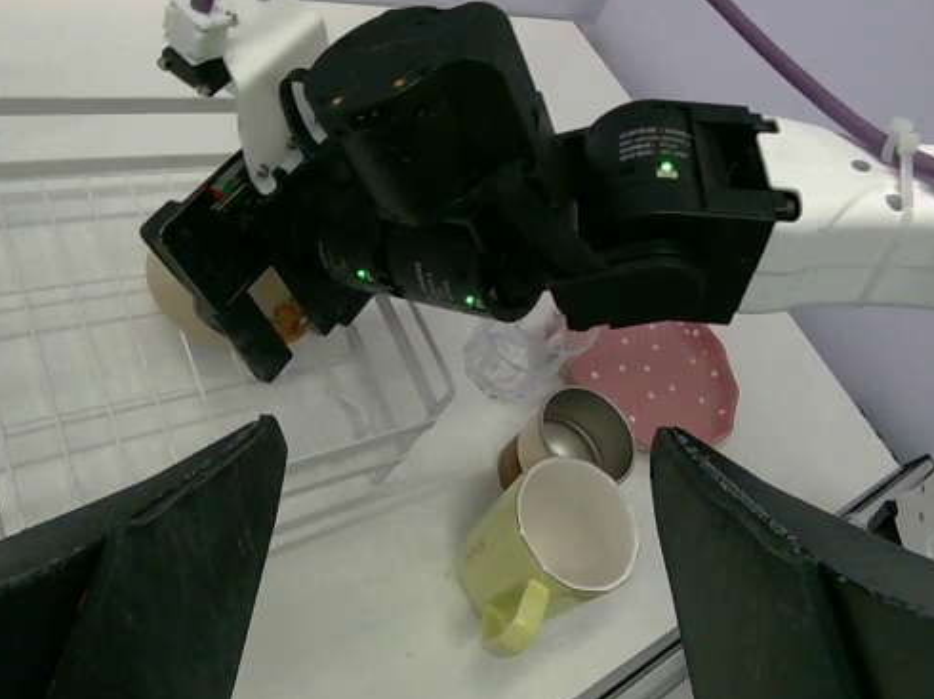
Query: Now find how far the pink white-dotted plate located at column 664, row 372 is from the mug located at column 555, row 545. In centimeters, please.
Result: roughly 27.3 centimeters
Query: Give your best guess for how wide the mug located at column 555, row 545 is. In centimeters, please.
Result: About 7.4 centimeters, judging by the image.
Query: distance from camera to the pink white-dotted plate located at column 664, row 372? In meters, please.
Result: It's about 0.697 meters away.
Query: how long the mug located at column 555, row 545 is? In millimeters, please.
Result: I make the mug located at column 555, row 545 about 119 millimeters.
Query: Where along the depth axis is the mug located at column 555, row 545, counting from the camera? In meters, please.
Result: Roughly 0.474 meters from the viewpoint.
